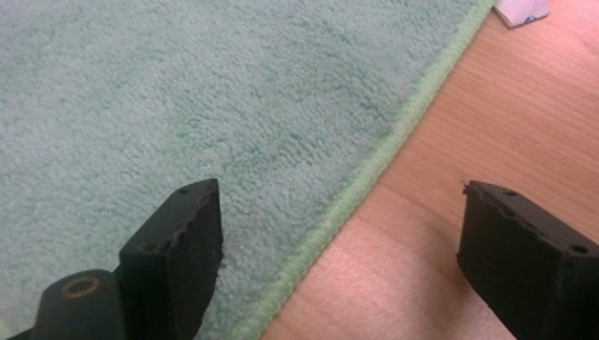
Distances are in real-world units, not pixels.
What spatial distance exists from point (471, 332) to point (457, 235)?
27 millimetres

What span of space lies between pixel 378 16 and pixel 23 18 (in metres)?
0.136

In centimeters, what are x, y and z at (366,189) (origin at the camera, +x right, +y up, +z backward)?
(2.0, -0.6, -11.5)

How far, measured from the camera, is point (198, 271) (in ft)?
0.249

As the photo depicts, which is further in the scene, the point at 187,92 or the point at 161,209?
the point at 187,92

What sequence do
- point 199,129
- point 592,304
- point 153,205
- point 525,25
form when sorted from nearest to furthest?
point 592,304 < point 153,205 < point 199,129 < point 525,25

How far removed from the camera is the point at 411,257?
10.5 cm

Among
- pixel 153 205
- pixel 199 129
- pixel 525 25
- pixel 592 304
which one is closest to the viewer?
pixel 592 304

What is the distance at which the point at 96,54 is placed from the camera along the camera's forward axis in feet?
0.454

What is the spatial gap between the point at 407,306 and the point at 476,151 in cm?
5.6

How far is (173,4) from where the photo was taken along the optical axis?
0.151 meters

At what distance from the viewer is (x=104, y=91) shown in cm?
13.1

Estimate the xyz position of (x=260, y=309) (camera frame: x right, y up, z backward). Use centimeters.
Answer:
(-1.0, -3.7, -9.9)

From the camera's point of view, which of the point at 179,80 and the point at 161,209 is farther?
the point at 179,80

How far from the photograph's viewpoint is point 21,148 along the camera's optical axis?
120 millimetres

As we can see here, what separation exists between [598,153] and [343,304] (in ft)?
0.322

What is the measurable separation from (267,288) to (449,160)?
69 millimetres

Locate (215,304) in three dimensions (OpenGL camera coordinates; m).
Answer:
(-0.022, -0.036, -0.100)

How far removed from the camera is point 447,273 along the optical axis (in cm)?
10.3

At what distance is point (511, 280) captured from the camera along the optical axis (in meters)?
0.071

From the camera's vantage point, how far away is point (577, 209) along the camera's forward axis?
11.2cm

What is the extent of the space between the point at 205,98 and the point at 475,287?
0.100m

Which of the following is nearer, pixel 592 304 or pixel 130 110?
pixel 592 304
